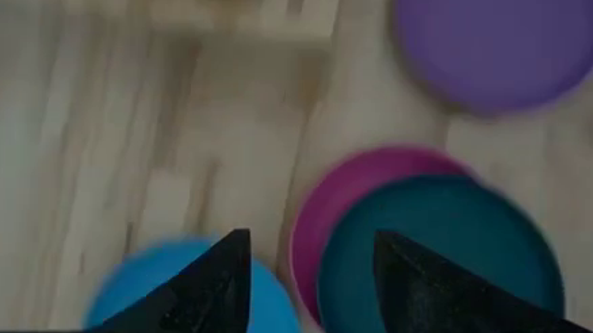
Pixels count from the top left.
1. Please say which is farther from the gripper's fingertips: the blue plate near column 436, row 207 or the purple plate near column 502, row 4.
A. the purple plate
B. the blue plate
A. the purple plate
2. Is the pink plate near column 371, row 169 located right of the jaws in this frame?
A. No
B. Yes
B. Yes
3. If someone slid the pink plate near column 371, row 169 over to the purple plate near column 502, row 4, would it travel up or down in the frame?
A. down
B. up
B. up
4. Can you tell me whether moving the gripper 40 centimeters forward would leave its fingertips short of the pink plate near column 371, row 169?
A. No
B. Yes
A. No
